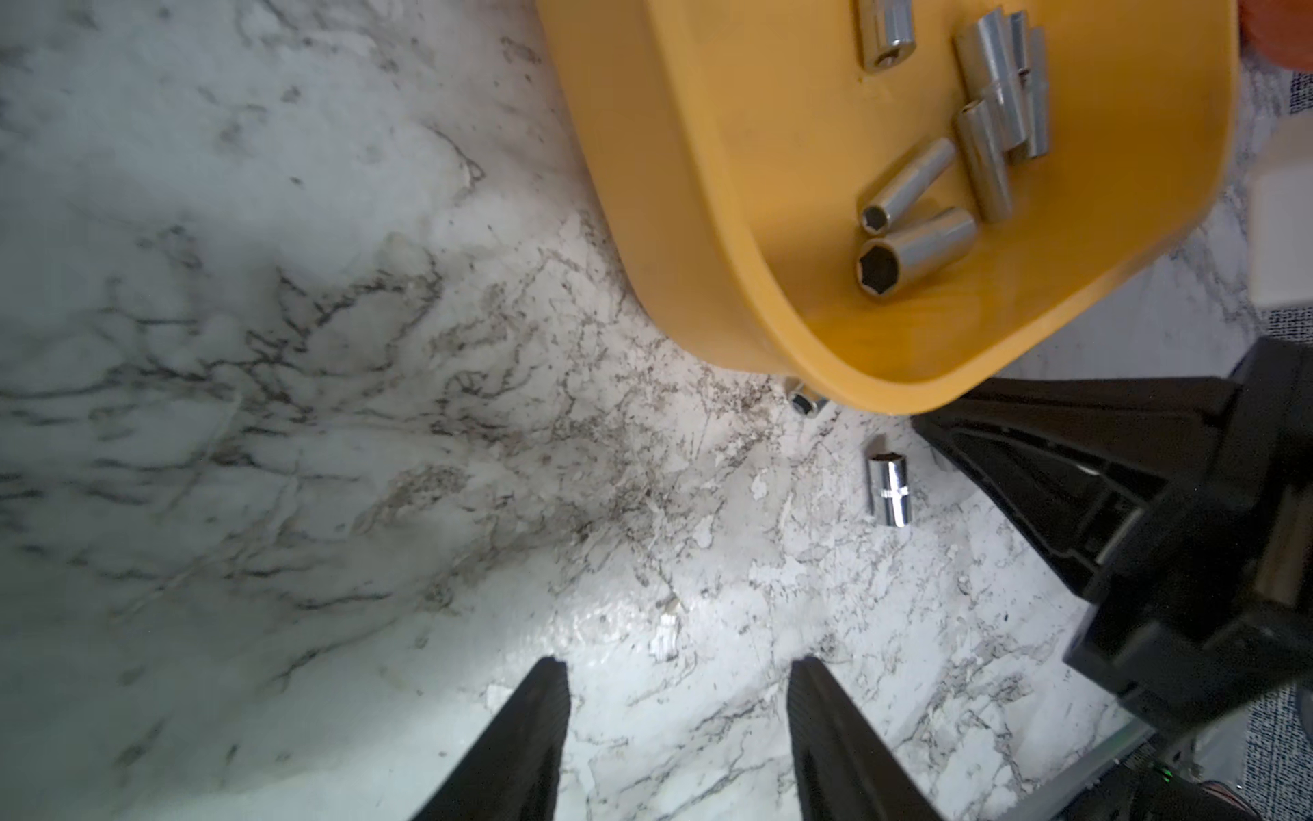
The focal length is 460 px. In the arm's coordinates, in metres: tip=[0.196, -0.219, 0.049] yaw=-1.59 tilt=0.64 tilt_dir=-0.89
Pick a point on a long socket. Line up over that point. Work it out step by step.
Long socket: pixel (909, 183)
Spot straight below the gripper: (600, 601)
Offset right in the image: about 0.111 m
Offset up in the image: about 0.122 m
Image right, in the arm's axes = (cos(yaw), sin(yaw)) = (cos(-1.59), sin(-1.59)) = (-0.019, -1.000)
Image up, in the arm's axes = (-sin(yaw), cos(yaw)) = (1.000, -0.019)
Move = offset right * image right + offset up * image up = 0.111 * (-0.019, -1.000) + 0.122 * (1.000, -0.019) = (0.120, -0.113) m
New position = tip + move = (0.196, -0.219) + (0.120, -0.113) = (0.316, -0.332) m
Length of the move = sqrt(0.120^2 + (-0.113)^2) = 0.165 m
Lined up to begin with (within 0.02 m)? 0.165 >= 0.02, so no
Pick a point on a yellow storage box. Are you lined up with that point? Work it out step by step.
Yellow storage box: pixel (740, 129)
Spot straight below the gripper: (600, 601)
Offset right in the image: about 0.045 m
Offset up in the image: about 0.128 m
Image right, in the arm's axes = (cos(yaw), sin(yaw)) = (cos(-1.59), sin(-1.59)) = (-0.019, -1.000)
Image up, in the arm's axes = (-sin(yaw), cos(yaw)) = (1.000, -0.019)
Move = offset right * image right + offset up * image up = 0.045 * (-0.019, -1.000) + 0.128 * (1.000, -0.019) = (0.127, -0.047) m
New position = tip + move = (0.196, -0.219) + (0.127, -0.047) = (0.323, -0.266) m
Length of the move = sqrt(0.127^2 + (-0.047)^2) = 0.135 m
Lined up (within 0.02 m)? 0.135 >= 0.02, so no
